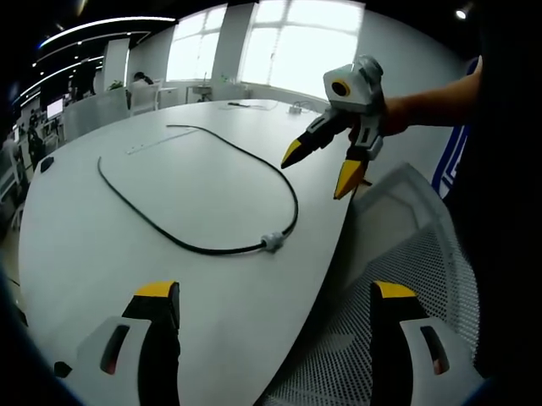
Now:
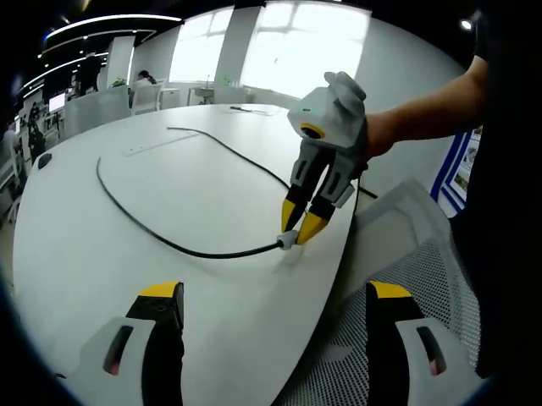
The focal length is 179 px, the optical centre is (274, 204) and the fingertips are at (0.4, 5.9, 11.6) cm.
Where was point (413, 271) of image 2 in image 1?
[412, 257]
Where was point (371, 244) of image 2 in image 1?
[369, 231]
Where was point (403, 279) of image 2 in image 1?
[402, 266]
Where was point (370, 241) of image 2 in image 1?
[369, 226]
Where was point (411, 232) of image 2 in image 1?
[411, 217]
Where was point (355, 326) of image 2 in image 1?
[356, 314]
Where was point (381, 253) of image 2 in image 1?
[380, 238]
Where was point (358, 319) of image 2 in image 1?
[359, 308]
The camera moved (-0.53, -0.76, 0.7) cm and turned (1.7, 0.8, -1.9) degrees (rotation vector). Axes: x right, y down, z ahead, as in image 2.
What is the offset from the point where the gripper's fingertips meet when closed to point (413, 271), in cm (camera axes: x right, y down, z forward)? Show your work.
In image 1: (412, 257)
Lens distortion: too large to triangulate
Estimated depth ≈ 17.2 cm
Right of the camera ≈ 18.5 cm
Down from the camera ≈ 8.9 cm
From the fingertips = (right, down, depth) - fingertips = (18.5, 8.9, 17.2) - (0.4, 5.9, 11.6) = (18.1, 3.0, 5.6) cm
Is that point where the fingertips would close? no
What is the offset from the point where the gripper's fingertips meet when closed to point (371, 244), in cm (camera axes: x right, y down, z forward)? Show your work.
In image 1: (369, 231)
Lens distortion: too large to triangulate
Estimated depth ≈ 29.7 cm
Right of the camera ≈ 18.3 cm
Down from the camera ≈ 7.7 cm
From the fingertips = (right, down, depth) - fingertips = (18.3, 7.7, 29.7) - (0.4, 5.9, 11.6) = (17.9, 1.8, 18.1) cm
Is that point where the fingertips would close? no
